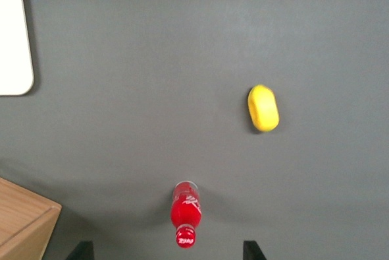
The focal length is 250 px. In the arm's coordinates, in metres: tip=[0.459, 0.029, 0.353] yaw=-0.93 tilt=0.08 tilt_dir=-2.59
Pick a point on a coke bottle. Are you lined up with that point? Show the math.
Coke bottle: at (185, 221)
Spot straight below the gripper: (178, 147)
Error right in the picture ~ 0.012 m
Error up in the picture ~ -0.094 m
Picture right, in the arm's axes = (cos(yaw), sin(yaw)) = (cos(-0.93), sin(-0.93)) = (0.598, -0.802)
Picture up, in the arm's axes = (-sin(yaw), cos(yaw)) = (0.802, 0.598)
Move = error right * picture right + error up * picture up = 0.012 * (0.598, -0.802) + (-0.094) * (0.802, 0.598) = (-0.068, -0.066) m
New position = tip + move = (0.459, 0.029) + (-0.068, -0.066) = (0.391, -0.037) m
Distance to move = sqrt((-0.068)**2 + (-0.066)**2) = 0.095 m
Lined up (within 0.02 m)? 0.095 >= 0.02, so no
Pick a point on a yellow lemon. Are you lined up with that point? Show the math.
Yellow lemon: at (263, 108)
Spot straight below the gripper: (178, 147)
Error right in the picture ~ 0.153 m
Error up in the picture ~ 0.074 m
Picture right, in the arm's axes = (cos(yaw), sin(yaw)) = (cos(-0.93), sin(-0.93)) = (0.598, -0.802)
Picture up, in the arm's axes = (-sin(yaw), cos(yaw)) = (0.802, 0.598)
Move = error right * picture right + error up * picture up = 0.153 * (0.598, -0.802) + 0.074 * (0.802, 0.598) = (0.151, -0.078) m
New position = tip + move = (0.459, 0.029) + (0.151, -0.078) = (0.610, -0.049) m
Distance to move = sqrt(0.151**2 + (-0.078)**2) = 0.170 m
Lined up (within 0.02 m)? 0.170 >= 0.02, so no
